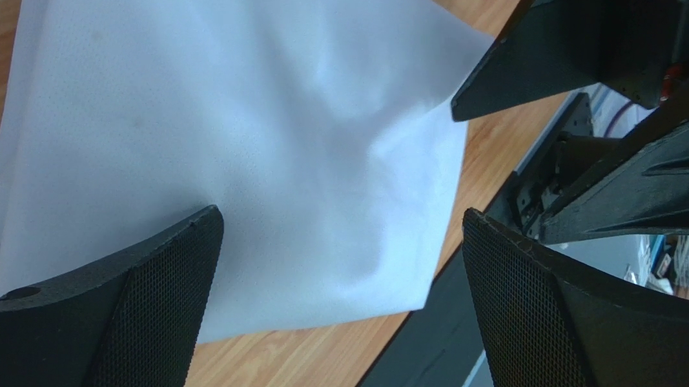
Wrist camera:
Prompt: Estimate how much forward motion is left before the fingertips draw even with the white cloth located at x=241, y=70.
Response: 57 millimetres

Prompt: Relative to the gripper, is the white cloth located at x=241, y=70 on the left? Return a boolean.
Response: true

